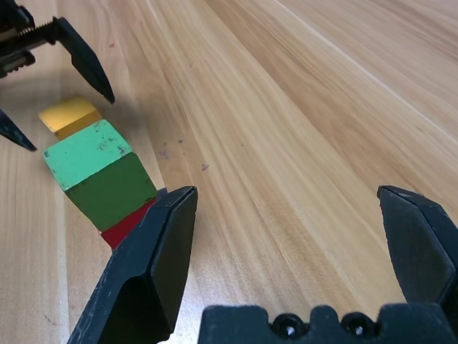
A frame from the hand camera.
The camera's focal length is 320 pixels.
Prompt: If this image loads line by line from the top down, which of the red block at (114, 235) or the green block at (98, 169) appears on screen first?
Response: The green block

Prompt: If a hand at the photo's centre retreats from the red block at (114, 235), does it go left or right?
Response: Right

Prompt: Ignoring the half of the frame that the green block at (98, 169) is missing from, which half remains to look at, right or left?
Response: Left

